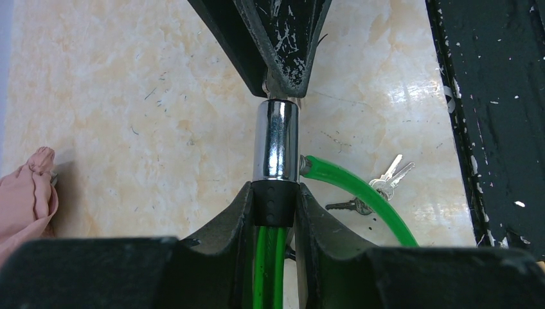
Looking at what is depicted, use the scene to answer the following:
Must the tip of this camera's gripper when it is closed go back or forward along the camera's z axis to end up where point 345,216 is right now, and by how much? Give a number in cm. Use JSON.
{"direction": "forward", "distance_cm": 10.1}

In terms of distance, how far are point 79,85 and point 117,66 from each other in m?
0.088

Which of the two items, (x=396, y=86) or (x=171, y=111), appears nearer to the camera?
(x=396, y=86)

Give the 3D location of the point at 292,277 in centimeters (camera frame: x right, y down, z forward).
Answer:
(1.4, 11.7, 26.3)

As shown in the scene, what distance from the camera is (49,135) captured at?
453 millimetres

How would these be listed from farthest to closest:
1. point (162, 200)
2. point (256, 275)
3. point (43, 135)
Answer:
1. point (43, 135)
2. point (162, 200)
3. point (256, 275)

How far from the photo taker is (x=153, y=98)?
365mm

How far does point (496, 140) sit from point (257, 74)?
192 millimetres

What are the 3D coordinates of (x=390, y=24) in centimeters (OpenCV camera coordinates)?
(10.5, -12.0, 25.4)

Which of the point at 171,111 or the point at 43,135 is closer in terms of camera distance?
the point at 171,111

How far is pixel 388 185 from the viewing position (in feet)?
0.775

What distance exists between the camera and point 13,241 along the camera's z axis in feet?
1.067

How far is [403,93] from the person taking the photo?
0.797ft

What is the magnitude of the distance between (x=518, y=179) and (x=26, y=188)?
1.701 ft

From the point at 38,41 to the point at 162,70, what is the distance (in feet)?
1.088

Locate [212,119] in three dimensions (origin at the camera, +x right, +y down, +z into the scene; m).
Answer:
(-0.075, -0.041, 0.323)

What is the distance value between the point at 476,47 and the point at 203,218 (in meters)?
0.304

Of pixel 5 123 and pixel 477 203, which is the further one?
pixel 5 123

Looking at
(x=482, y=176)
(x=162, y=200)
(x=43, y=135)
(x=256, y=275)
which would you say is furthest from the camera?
(x=43, y=135)

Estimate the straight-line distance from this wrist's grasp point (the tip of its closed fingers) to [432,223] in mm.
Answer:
150

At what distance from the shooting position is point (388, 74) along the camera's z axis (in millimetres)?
250

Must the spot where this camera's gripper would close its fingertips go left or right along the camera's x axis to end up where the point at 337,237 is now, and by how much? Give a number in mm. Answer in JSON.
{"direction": "right", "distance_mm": 17}

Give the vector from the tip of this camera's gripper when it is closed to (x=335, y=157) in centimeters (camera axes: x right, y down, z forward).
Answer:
(5.4, -1.7, 11.1)

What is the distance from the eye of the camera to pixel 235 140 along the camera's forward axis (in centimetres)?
30.7

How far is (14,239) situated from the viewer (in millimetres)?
326

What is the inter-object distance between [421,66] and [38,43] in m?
0.633

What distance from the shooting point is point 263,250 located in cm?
11.6
